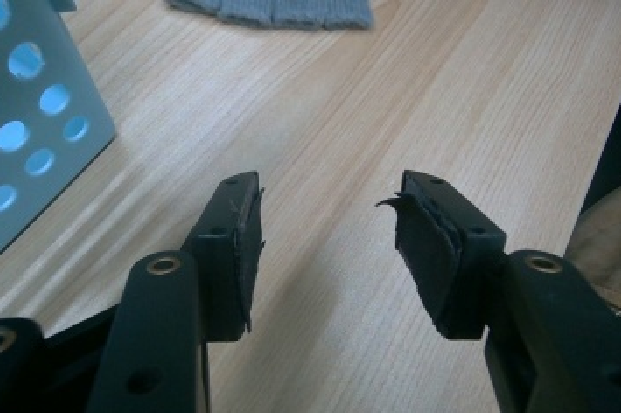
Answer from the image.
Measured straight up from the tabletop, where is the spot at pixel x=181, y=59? Roughly 0.0 in
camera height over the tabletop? Roughly 5.3 in
